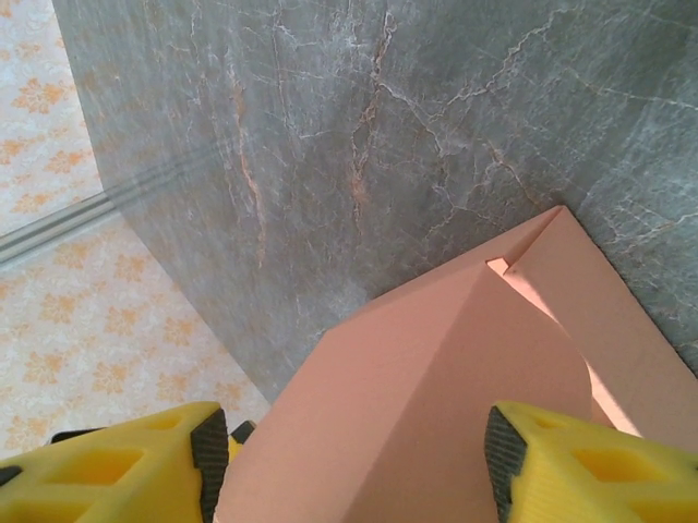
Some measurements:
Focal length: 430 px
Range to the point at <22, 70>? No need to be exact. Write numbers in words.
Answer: forty-four centimetres
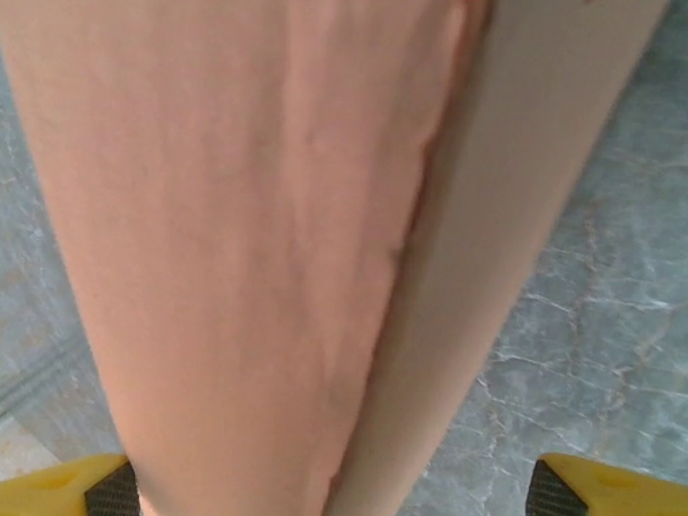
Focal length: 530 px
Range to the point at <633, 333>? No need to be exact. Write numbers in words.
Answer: fourteen centimetres
